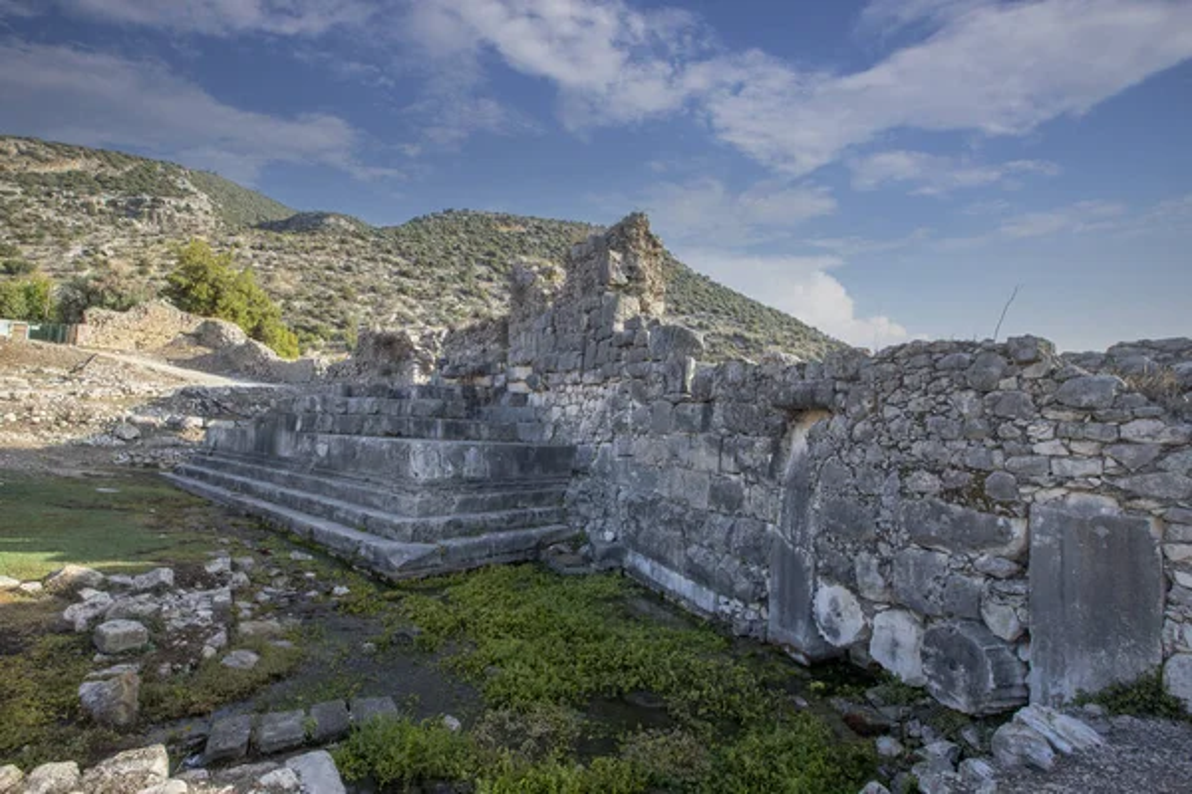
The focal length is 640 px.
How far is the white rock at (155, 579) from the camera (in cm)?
536.7
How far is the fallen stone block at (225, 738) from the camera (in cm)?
320.5
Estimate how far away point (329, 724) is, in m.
3.44
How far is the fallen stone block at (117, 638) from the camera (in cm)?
414.5
